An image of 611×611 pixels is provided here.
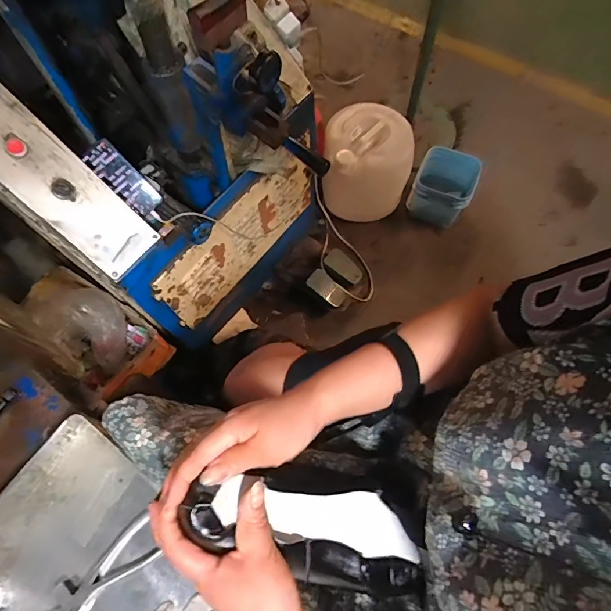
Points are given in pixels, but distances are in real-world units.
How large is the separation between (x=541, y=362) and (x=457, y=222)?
1377mm

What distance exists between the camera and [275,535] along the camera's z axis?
0.34 m

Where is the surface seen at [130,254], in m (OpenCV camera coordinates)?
(-0.348, -0.101, 0.780)

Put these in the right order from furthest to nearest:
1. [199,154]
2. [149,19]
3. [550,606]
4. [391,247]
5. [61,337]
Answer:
1. [391,247]
2. [61,337]
3. [199,154]
4. [149,19]
5. [550,606]

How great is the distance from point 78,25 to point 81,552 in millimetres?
875

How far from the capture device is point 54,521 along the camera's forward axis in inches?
19.79

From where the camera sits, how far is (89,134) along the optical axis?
2.503 feet

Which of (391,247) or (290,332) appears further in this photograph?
(391,247)

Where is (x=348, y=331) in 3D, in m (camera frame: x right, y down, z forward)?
(0.150, 0.089, 1.358)

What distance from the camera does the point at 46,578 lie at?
47.6cm

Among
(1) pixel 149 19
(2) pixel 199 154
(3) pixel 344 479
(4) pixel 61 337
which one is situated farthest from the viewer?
(4) pixel 61 337

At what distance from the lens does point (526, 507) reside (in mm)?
251

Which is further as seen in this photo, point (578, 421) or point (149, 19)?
point (149, 19)

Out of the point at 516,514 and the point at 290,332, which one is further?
the point at 290,332

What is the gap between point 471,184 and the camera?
150.1cm

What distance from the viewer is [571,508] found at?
0.22 metres

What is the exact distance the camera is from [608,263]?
27.8 centimetres

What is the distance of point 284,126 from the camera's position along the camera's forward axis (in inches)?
24.48

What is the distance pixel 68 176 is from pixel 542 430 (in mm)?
813

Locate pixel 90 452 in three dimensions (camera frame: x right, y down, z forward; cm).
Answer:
(-28.7, 19.7, 52.6)

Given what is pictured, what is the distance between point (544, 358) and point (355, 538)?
26.8 cm

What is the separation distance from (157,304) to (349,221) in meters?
0.88

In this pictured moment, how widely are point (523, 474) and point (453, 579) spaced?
9.6 cm
